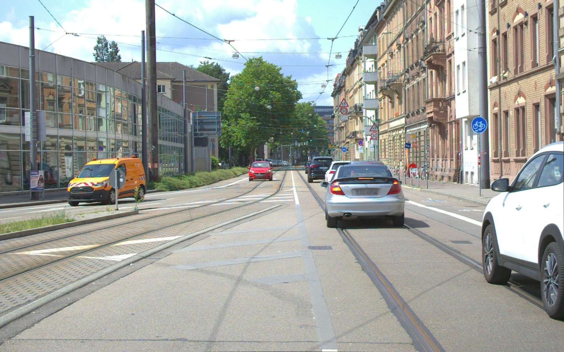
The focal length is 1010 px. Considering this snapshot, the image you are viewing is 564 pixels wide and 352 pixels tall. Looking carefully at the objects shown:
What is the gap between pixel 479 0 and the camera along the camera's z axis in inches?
1891

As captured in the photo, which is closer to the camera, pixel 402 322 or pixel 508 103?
pixel 402 322

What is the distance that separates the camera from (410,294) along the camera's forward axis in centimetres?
1122

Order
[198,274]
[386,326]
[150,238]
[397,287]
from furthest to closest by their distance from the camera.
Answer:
[150,238], [198,274], [397,287], [386,326]

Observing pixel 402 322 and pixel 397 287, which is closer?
pixel 402 322

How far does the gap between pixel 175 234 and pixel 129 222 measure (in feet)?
14.7

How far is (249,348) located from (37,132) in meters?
37.0

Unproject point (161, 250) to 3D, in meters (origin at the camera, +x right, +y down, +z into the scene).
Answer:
(-1.89, 1.24, 16.01)

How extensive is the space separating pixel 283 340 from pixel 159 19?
4773cm

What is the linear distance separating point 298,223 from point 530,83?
19366 millimetres

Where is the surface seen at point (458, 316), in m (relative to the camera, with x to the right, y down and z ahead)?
(1.70, 1.36, 9.60)

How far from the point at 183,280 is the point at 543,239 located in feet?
14.8

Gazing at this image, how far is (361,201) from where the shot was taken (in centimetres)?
2105

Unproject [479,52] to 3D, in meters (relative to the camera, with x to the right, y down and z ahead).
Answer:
(9.50, -5.70, 48.05)

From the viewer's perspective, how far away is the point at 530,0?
39613 mm

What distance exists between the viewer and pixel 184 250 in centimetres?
1634

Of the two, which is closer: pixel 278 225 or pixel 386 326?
pixel 386 326

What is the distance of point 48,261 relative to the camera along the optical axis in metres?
15.1

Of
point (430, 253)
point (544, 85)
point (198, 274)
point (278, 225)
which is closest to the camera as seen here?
point (198, 274)

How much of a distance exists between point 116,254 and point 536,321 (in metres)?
8.16

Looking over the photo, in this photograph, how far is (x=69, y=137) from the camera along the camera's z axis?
5236 centimetres

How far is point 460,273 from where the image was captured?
13.0 m

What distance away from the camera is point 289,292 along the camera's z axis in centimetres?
1124
